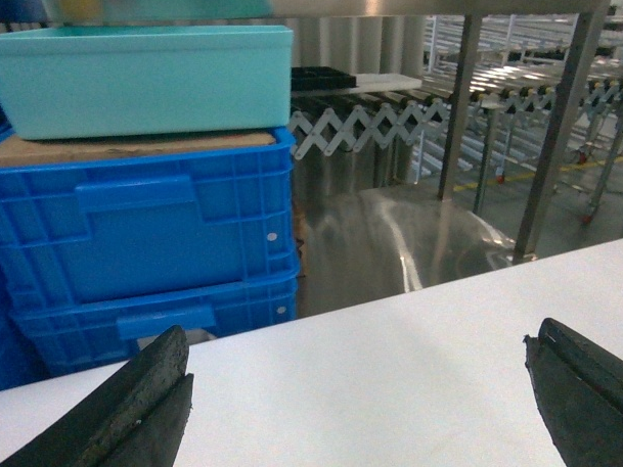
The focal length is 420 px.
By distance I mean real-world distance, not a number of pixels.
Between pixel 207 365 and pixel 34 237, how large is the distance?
0.680 feet

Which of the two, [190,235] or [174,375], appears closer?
[174,375]

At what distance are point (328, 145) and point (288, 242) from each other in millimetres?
802

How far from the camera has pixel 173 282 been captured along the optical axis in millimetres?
459

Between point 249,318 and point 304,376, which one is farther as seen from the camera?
point 249,318

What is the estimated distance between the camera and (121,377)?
8.0 centimetres

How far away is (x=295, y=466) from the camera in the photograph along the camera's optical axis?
1.085ft

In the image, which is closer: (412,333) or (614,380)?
(614,380)

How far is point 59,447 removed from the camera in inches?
2.60

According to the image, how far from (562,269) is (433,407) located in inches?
14.09

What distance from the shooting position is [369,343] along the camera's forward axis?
0.459m

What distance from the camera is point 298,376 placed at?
1.371 feet

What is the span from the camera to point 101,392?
77 millimetres

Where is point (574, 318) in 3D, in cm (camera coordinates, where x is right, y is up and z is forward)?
(32.8, -10.6, 50.0)

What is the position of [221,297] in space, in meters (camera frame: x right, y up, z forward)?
(-0.104, -0.075, 0.481)

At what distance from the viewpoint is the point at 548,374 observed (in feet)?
0.297

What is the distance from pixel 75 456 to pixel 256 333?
0.422 metres
